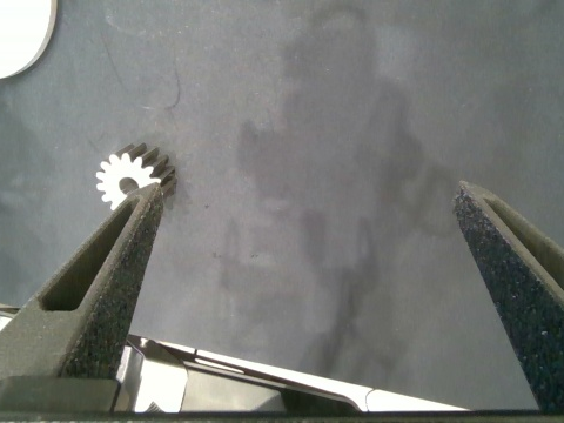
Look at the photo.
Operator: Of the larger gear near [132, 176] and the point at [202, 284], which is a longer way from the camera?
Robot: the point at [202, 284]
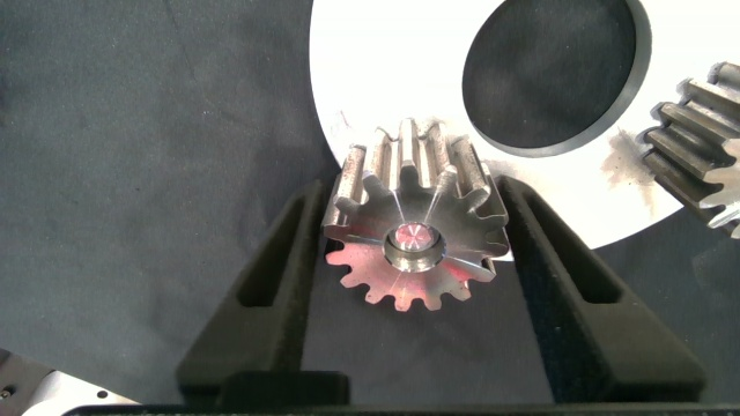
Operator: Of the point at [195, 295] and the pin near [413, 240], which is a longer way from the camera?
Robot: the point at [195, 295]
